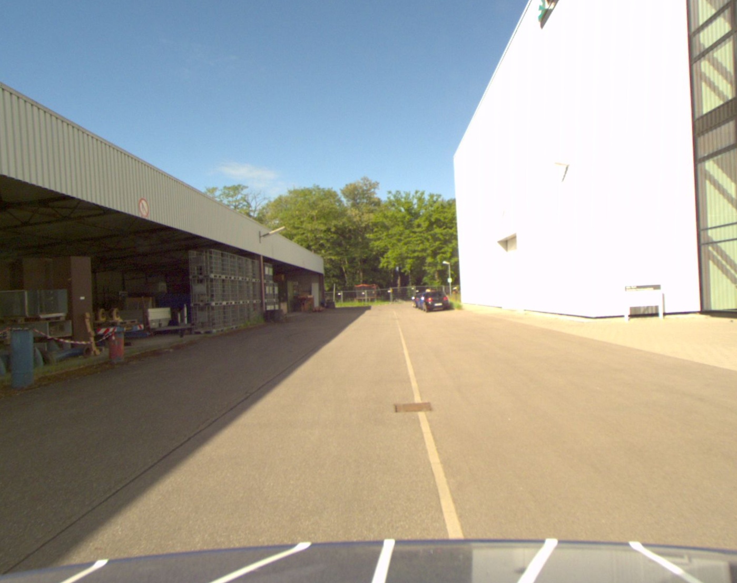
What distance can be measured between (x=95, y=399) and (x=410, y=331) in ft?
43.6

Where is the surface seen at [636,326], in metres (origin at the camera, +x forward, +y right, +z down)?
(15.30, 8.83, 1.14)

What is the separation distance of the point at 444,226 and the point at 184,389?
58632 millimetres

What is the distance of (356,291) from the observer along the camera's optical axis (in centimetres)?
6961

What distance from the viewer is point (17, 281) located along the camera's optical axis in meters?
13.2

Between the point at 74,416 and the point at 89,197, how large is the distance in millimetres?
6917

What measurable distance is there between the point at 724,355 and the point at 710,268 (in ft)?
30.7

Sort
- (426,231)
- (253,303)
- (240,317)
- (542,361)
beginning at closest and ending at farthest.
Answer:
(542,361), (240,317), (253,303), (426,231)

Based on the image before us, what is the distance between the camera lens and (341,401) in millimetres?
7493

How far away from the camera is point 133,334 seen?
15.4 m

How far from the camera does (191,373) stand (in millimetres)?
10552

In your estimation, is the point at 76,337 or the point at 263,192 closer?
the point at 76,337

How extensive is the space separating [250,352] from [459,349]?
19.8ft

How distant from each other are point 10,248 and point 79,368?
17772mm

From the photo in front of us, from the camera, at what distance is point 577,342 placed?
40.5 feet

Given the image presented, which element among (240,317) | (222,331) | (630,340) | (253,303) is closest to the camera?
(630,340)

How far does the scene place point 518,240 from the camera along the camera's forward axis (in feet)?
84.4

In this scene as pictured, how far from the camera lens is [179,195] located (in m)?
17.0

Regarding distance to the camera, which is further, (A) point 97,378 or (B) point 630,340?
(B) point 630,340

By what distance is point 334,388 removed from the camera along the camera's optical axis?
28.0 feet

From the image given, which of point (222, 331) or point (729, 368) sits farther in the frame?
point (222, 331)

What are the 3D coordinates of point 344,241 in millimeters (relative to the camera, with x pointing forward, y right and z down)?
(77409, -3668, -7924)

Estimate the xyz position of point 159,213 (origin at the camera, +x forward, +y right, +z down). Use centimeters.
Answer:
(1552, -652, -243)
